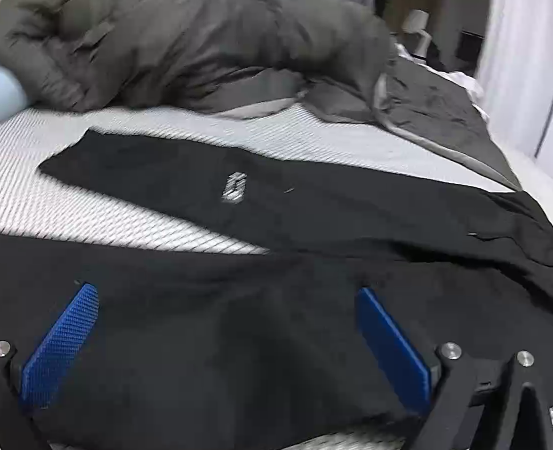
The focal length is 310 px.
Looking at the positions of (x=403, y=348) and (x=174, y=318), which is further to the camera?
(x=174, y=318)

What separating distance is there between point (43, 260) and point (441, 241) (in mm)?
432

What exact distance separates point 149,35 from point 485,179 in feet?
2.73

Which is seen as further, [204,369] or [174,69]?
[174,69]

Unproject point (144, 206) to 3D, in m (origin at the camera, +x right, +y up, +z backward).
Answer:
(-0.142, 0.019, -0.311)

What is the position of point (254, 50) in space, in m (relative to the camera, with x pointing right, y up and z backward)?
(-0.039, 0.398, -0.629)

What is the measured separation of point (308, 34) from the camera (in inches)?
26.52

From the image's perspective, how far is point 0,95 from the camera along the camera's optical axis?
1.312ft

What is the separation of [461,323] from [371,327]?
194mm

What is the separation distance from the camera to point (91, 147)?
1.284 feet

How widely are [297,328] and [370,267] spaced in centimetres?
10.5

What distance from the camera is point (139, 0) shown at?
48.3 centimetres

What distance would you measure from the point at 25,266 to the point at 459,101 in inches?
50.88

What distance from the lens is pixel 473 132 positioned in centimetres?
79.3

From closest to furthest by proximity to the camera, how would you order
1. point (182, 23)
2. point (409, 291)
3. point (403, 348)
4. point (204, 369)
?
point (403, 348)
point (204, 369)
point (409, 291)
point (182, 23)

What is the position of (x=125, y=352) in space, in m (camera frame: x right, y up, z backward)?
(-0.090, -0.082, -0.164)

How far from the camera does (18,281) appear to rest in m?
0.18

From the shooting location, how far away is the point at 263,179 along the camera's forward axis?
407mm

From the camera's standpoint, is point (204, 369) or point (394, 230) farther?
point (394, 230)

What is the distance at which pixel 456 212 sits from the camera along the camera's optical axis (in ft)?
1.41

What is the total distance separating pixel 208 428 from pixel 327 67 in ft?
2.65

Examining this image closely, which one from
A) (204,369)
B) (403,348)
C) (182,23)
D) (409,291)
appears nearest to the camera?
(403,348)

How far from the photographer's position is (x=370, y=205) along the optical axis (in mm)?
396
